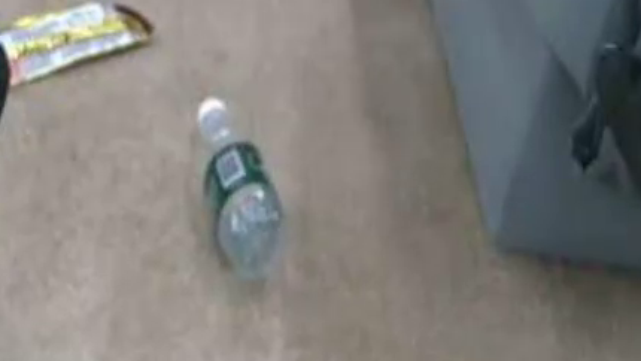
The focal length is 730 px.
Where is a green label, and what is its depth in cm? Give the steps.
Position in the image: (239, 166)
Endpoints: (206, 193), (259, 158)
Span in the image = √((259 - 206)² + (193 - 158)²) = 64 px
Real span ≈ 5.5 cm
Depth = focal length · real span / span in the image = 730 · 5.5 / 64 = 62.7 cm
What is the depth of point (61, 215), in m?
0.693
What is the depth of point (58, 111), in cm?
78.9
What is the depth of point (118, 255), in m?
0.669
